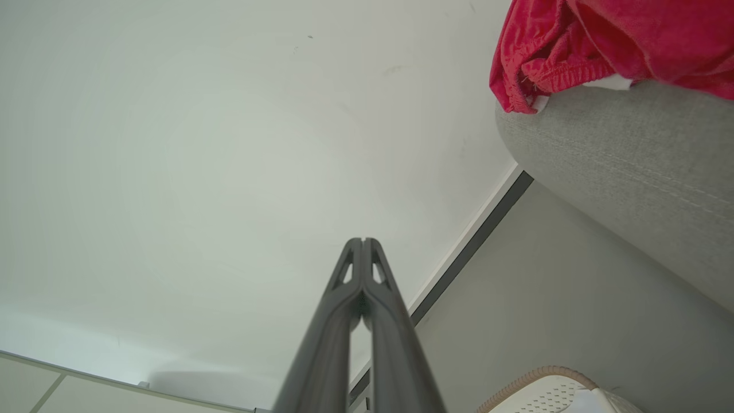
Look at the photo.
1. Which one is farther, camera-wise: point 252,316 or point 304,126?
Point 252,316
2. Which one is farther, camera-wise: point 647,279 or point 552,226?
Point 552,226
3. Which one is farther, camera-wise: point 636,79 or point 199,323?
Point 199,323
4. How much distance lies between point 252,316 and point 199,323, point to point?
16.8 cm
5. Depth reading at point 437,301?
86.9 cm
